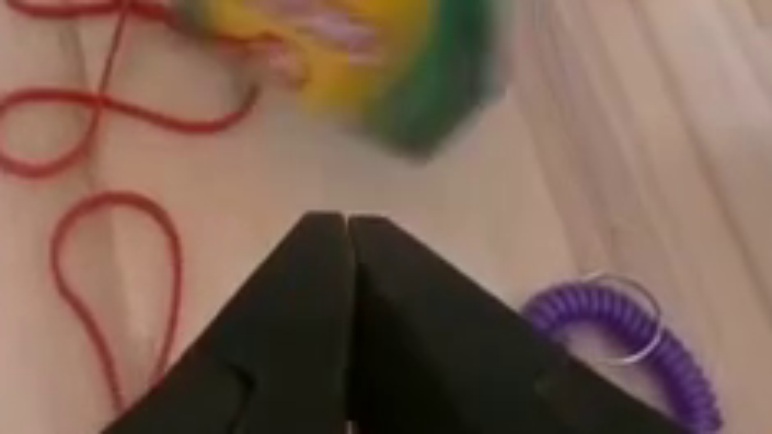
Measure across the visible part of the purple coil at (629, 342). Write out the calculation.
Real size ≈ 4.8 cm
Edges: (548, 289), (718, 402)
Apparent size = sqrt((718 - 548)^2 + (402 - 289)^2) = 204 px
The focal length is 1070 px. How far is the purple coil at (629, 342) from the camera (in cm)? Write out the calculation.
Distance = focal length * real size / apparent size = 1070 * 4.8 / 204 = 25.2 cm
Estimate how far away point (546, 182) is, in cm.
27.9
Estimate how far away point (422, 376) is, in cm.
7.3
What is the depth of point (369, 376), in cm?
8.7
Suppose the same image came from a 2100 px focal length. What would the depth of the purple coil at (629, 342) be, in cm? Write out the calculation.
Distance = focal length * real size / apparent size = 2100 * 4.8 / 204 = 49.4 cm
